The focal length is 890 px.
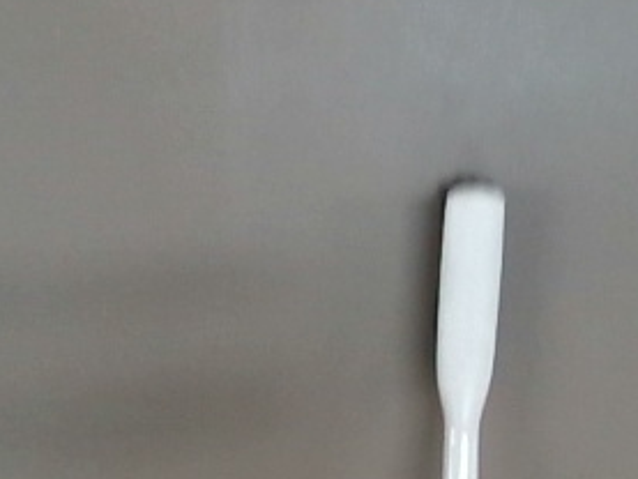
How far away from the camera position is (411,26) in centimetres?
60.0

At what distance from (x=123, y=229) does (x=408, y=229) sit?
19.8 cm

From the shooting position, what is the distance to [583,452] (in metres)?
0.636

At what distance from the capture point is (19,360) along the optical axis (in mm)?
639

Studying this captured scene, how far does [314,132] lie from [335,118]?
17mm

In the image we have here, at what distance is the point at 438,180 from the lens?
614mm

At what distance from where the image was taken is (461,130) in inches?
23.95

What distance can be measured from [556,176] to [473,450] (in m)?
0.195

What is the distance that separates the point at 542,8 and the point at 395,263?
0.199 metres

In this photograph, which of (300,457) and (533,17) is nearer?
(533,17)

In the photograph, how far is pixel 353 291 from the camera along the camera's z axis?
626 millimetres

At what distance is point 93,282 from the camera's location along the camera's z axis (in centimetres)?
63.0

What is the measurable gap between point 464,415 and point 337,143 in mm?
202

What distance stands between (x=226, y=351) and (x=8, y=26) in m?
0.266

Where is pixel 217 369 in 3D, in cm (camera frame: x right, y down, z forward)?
(-7.2, 9.3, 63.6)

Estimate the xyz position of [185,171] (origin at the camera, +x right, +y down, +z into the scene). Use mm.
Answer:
(-91, -46, 618)

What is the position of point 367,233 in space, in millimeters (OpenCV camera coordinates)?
(34, -4, 620)

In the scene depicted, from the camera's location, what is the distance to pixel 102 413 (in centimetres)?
64.2

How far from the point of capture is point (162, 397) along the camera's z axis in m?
0.639

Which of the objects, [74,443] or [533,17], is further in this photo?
[74,443]
